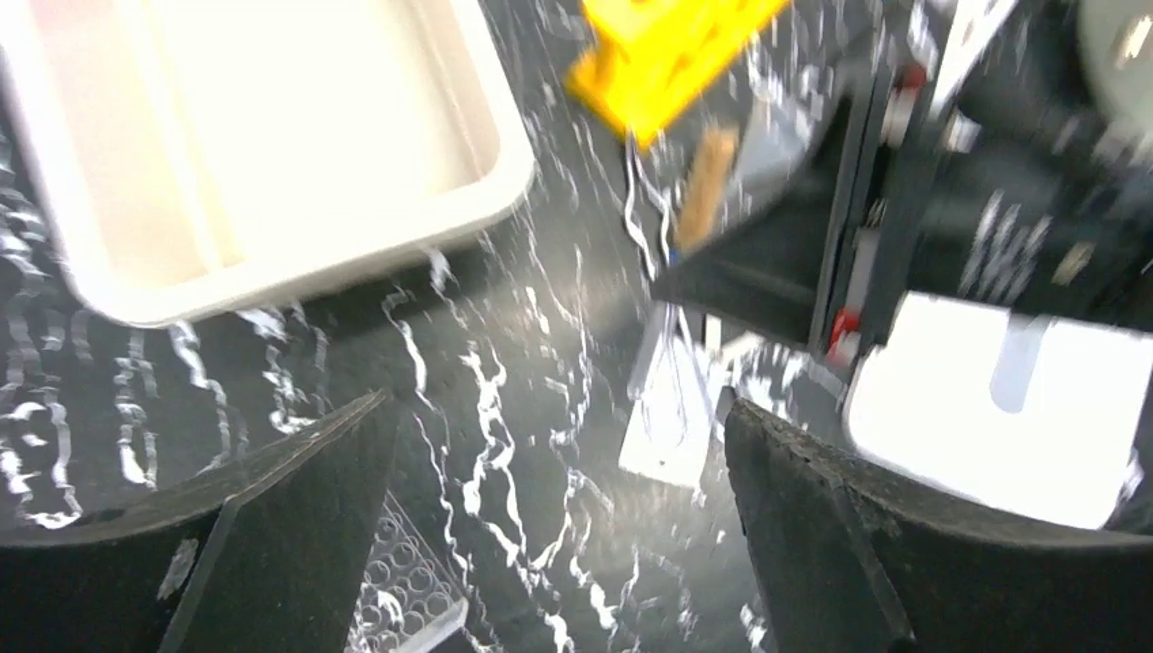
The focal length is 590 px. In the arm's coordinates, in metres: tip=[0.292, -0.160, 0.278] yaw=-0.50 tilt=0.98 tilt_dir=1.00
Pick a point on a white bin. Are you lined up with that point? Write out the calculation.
White bin: pixel (293, 265)
Spot straight below the gripper: (521, 395)
Offset right in the image: about -0.110 m
Offset up in the image: about 0.059 m
Image right, in the arm's axes = (cos(yaw), sin(yaw)) = (cos(-0.50), sin(-0.50)) = (0.878, -0.479)
Image up, in the arm's axes = (-sin(yaw), cos(yaw)) = (0.479, 0.878)
Move = offset right * image right + offset up * image up = -0.110 * (0.878, -0.479) + 0.059 * (0.479, 0.878) = (-0.068, 0.104) m
Target = tip + move = (0.292, -0.160) + (-0.068, 0.104) = (0.224, -0.056) m
Distance to move = sqrt((-0.068)^2 + 0.104^2) = 0.124 m
Lined up (within 0.02 m)? 0.124 >= 0.02, so no
